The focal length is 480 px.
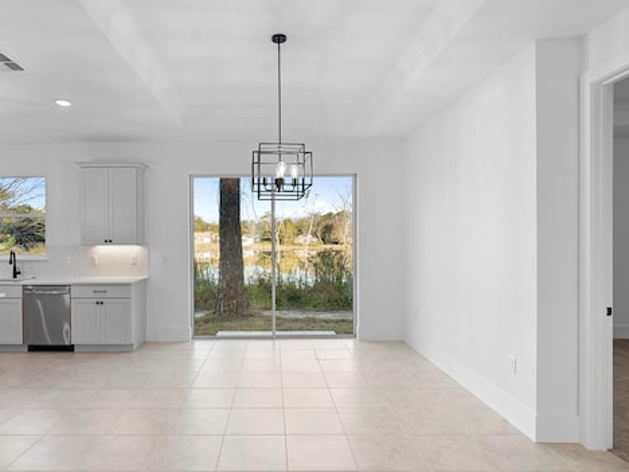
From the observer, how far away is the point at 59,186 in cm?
625

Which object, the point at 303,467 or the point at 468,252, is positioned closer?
the point at 303,467

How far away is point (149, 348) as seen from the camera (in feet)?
19.4

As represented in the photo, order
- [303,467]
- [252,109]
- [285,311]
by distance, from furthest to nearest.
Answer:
[285,311] → [252,109] → [303,467]

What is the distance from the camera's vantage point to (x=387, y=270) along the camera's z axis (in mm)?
6640

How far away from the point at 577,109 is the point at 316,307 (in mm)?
4243

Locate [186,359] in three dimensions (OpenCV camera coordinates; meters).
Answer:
(-1.47, 1.41, 5.39)

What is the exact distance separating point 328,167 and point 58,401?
428cm

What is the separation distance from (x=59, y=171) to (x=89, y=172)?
610 mm

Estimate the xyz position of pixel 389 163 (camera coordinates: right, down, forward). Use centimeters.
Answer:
(99, -98, 666)

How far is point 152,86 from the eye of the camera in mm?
4220

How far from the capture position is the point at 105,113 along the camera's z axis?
492 centimetres

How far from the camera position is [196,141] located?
21.0 feet

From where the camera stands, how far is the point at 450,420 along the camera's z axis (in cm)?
371

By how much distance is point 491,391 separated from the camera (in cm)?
401

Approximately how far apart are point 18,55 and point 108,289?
3092 millimetres

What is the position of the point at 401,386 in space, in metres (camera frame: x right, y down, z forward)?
(0.79, 1.39, 4.53)

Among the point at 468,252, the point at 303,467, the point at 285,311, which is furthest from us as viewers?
the point at 285,311

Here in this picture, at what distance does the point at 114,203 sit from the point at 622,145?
6.75m

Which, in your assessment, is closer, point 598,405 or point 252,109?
point 598,405

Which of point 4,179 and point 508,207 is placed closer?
point 508,207

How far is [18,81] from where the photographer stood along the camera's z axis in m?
3.89

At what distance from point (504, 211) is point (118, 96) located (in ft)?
11.4
